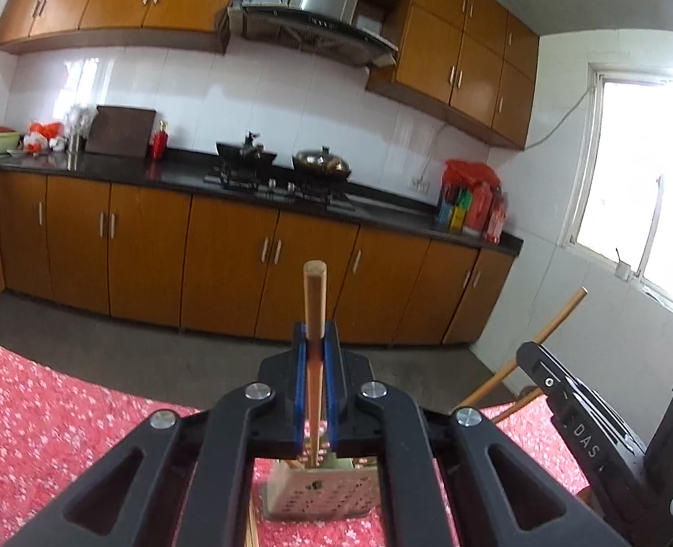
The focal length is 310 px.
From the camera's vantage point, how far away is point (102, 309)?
1.190 meters

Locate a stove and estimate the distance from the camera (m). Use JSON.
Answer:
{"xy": [280, 177], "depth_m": 1.501}

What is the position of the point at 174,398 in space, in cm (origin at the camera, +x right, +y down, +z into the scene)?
(-62.8, 50.7, 102.7)

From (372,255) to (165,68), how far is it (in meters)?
1.576

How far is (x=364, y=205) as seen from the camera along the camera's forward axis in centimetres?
168.6

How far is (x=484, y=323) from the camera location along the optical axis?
77.32 inches

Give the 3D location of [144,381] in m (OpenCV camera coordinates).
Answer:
(-0.779, 0.461, 1.034)

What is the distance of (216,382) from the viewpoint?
1194mm

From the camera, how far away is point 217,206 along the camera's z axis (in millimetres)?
1176

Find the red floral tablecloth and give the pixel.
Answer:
(25, 435)

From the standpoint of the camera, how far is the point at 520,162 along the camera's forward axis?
178.6cm

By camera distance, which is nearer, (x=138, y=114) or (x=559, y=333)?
(x=138, y=114)

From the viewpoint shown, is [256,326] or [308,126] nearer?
[256,326]

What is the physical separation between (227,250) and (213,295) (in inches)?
8.97

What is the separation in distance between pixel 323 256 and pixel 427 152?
1.138 metres

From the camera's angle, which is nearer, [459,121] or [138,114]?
[138,114]

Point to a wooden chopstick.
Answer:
(315, 300)

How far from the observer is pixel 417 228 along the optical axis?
1500mm

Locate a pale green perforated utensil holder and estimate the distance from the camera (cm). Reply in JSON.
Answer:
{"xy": [320, 497], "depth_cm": 24.0}

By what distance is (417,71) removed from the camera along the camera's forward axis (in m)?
1.344

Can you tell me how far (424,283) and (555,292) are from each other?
0.838 metres
